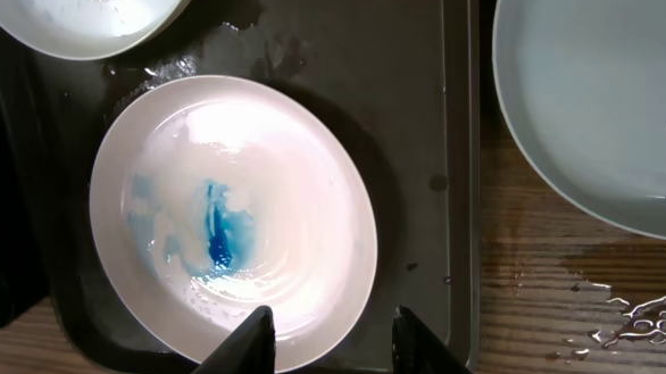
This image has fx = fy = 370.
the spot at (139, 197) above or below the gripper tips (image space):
above
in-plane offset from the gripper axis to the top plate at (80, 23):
left: 15.5 centimetres; up: 7.0 centimetres
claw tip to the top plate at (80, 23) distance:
24.1 centimetres
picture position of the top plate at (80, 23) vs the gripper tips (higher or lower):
higher
